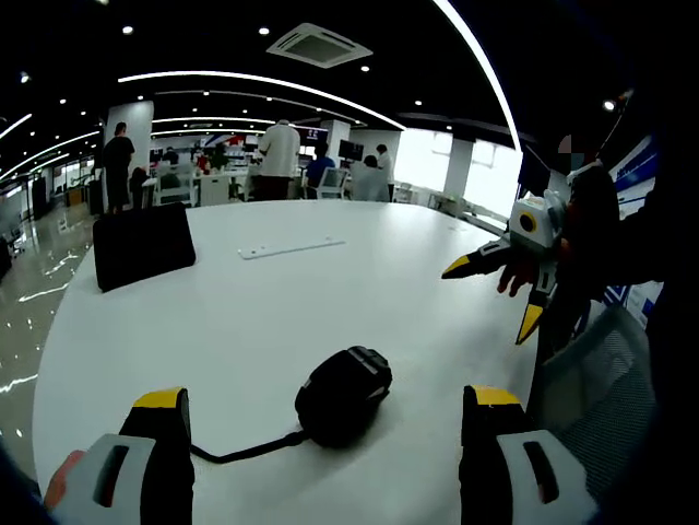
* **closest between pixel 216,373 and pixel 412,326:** pixel 216,373
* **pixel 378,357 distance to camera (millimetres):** 186
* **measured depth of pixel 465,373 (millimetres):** 270
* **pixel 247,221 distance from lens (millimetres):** 733
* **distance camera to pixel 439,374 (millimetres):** 268
